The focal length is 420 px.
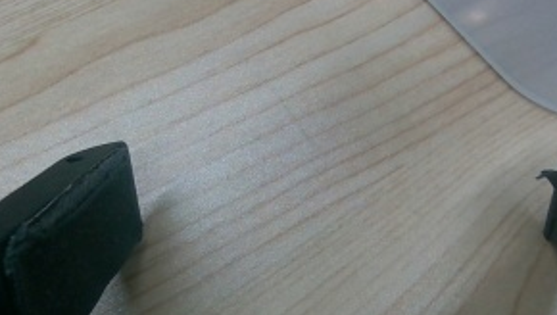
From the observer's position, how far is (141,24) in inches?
4.83

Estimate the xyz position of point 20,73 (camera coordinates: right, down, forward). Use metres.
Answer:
(-0.069, -0.022, 0.118)

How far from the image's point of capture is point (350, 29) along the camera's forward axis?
0.118 metres

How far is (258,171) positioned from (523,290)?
6.7 centimetres

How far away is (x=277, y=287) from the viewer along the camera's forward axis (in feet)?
0.304

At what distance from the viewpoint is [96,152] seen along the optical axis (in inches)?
3.26

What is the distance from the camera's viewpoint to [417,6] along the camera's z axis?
0.120 metres

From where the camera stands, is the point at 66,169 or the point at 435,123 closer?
the point at 66,169

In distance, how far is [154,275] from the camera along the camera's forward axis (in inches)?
3.76

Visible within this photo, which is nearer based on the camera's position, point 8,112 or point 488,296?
point 488,296

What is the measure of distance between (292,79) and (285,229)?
0.134 feet

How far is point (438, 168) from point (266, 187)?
0.043m

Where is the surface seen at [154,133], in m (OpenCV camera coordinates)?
(-0.031, -0.006, 0.109)

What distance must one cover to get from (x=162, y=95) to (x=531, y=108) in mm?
98

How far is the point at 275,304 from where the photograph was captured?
3.59 inches

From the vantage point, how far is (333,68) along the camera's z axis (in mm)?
114

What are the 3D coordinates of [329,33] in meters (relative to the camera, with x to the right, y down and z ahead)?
(0.015, -0.035, 0.118)

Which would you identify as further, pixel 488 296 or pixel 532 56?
pixel 532 56

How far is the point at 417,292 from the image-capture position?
90 millimetres
